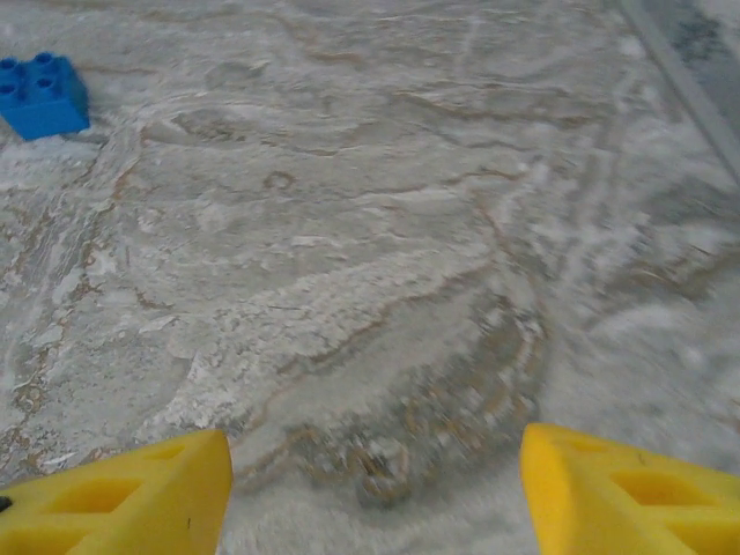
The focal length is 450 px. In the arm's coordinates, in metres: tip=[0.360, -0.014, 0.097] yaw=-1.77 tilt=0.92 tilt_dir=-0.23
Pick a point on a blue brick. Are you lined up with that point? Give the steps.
Blue brick: pixel (41, 95)
Where the gripper would land, going straight down: (367, 477)
Gap right in the image ~ -0.154 m
Gap up in the image ~ 0.166 m
Image right, in the arm's axes = (cos(yaw), sin(yaw)) = (cos(-1.77), sin(-1.77)) = (-0.198, -0.980)
Image up, in the arm's axes = (-sin(yaw), cos(yaw)) = (0.980, -0.198)
Move = gap right * image right + gap up * image up = -0.154 * (-0.198, -0.980) + 0.166 * (0.980, -0.198) = (0.193, 0.118) m
New position = tip + move = (0.360, -0.014) + (0.193, 0.118) = (0.553, 0.104) m
Distance to move = sqrt(0.193**2 + 0.118**2) = 0.226 m
Lined up (within 0.02 m)? 0.226 >= 0.02, so no
